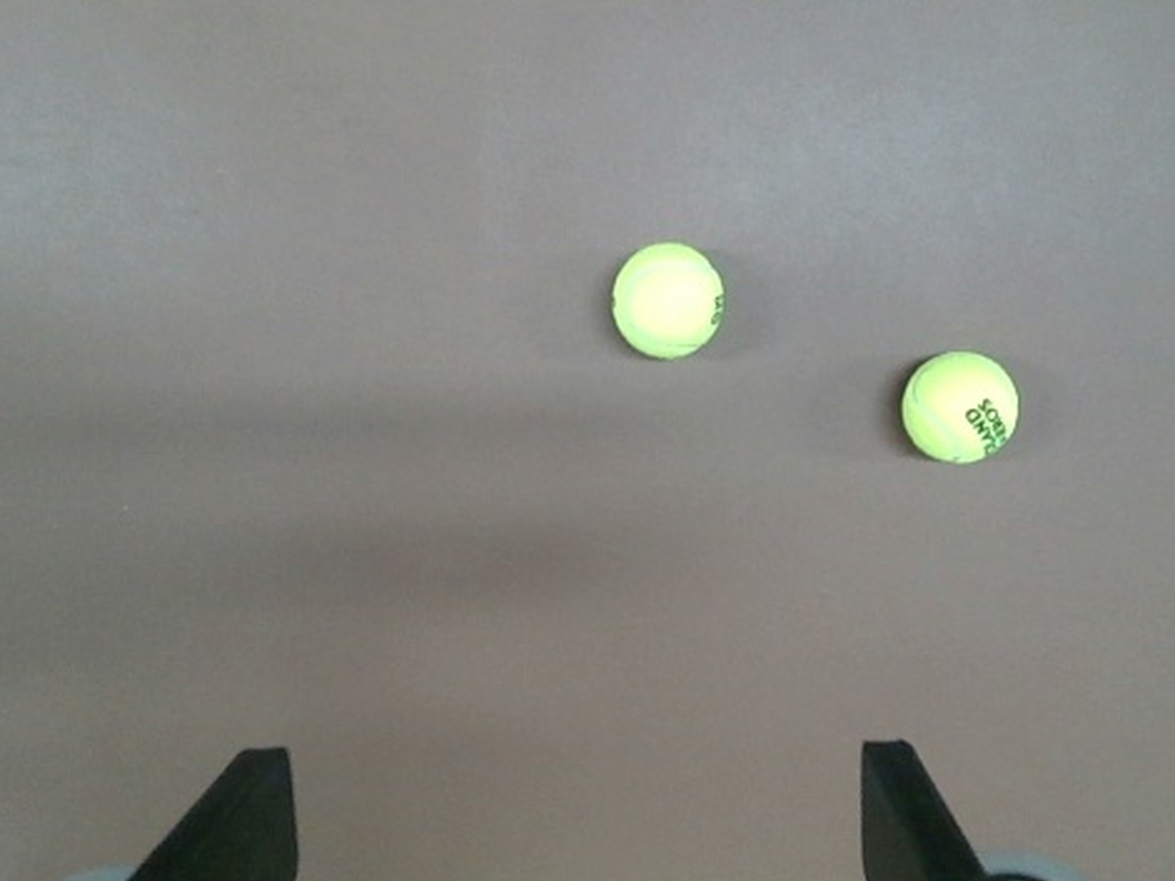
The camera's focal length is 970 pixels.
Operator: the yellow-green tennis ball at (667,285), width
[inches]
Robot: 2.6
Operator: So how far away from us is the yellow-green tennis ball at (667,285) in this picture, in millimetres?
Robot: 563
